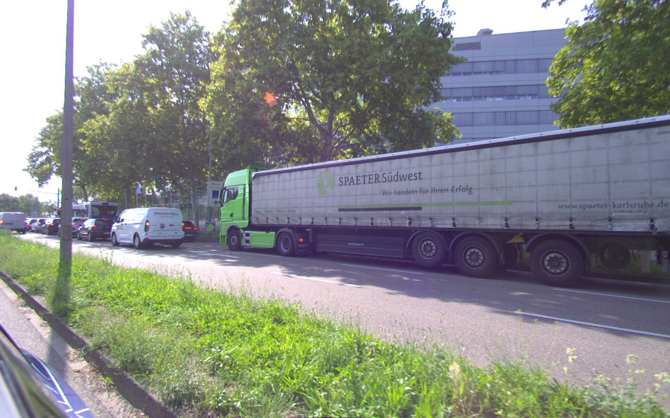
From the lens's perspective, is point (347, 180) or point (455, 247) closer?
point (455, 247)

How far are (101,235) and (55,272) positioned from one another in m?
16.6

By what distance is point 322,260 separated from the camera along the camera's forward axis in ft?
42.9

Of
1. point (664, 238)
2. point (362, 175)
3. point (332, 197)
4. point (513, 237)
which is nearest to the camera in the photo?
point (664, 238)

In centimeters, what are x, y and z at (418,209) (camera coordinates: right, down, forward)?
(257, 4, 1005)

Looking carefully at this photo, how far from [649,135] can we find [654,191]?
1097 millimetres

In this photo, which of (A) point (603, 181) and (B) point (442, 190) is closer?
(A) point (603, 181)

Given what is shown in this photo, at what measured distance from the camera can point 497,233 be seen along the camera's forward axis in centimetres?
908

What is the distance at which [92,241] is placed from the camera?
854 inches

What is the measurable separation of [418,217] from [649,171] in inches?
197

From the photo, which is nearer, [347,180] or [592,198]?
[592,198]

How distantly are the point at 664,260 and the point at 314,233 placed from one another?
31.0ft

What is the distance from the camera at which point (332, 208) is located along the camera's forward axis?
39.9 ft

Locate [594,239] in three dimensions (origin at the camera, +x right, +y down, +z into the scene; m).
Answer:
(5.95, 0.70, 7.84)

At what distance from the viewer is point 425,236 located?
985cm

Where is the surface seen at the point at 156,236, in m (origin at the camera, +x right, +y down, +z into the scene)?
(-7.93, 1.27, 15.92)

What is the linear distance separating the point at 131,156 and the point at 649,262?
1129 inches

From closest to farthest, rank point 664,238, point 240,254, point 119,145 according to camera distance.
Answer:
point 664,238
point 240,254
point 119,145

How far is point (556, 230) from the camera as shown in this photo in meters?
7.85

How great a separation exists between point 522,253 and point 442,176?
3321mm

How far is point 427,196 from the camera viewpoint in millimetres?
9870

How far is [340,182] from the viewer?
1204 cm

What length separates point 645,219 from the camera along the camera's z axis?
687 centimetres
